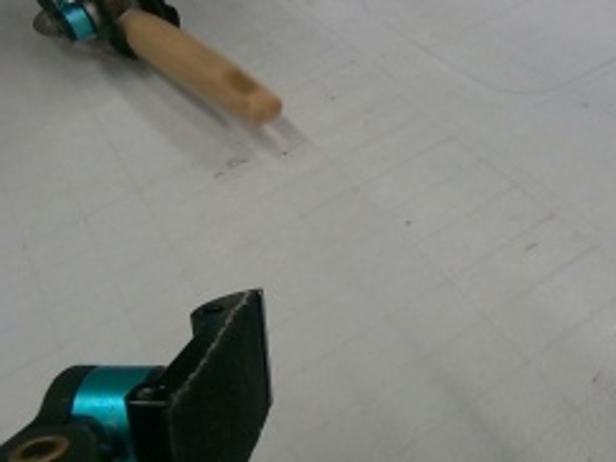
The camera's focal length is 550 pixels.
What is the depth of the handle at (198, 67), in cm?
24.3
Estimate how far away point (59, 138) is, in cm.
25.7
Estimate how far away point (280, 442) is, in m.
0.156
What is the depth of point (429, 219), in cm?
20.2
